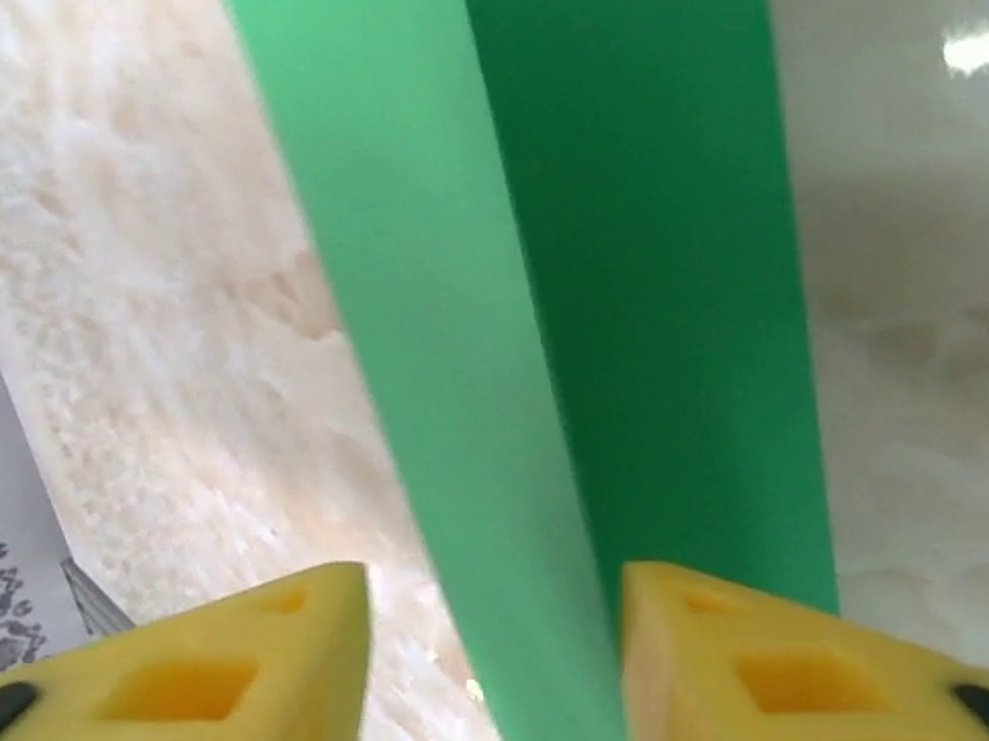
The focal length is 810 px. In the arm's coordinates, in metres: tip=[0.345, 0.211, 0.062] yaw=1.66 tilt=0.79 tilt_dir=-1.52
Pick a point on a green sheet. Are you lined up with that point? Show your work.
Green sheet: at (625, 29)
Going straight down, the gripper lands at: (727, 427)
Error right in the picture ≈ -0.023 m
Error up in the picture ≈ 0.058 m
Picture right, in the arm's axes = (cos(yaw), sin(yaw)) = (cos(1.66), sin(1.66)) = (-0.089, 0.996)
Picture up, in the arm's axes = (-sin(yaw), cos(yaw)) = (-0.996, -0.089)
Move = error right × picture right + error up × picture up = -0.023 × (-0.089, 0.996) + 0.058 × (-0.996, -0.089) = (-0.056, -0.028) m
New position = tip + move = (0.345, 0.211) + (-0.056, -0.028) = (0.289, 0.183) m
Length of the move = √((-0.056)² + (-0.028)²) = 0.063 m
Lined up (within 0.02 m)? 0.063 ≥ 0.02, so no
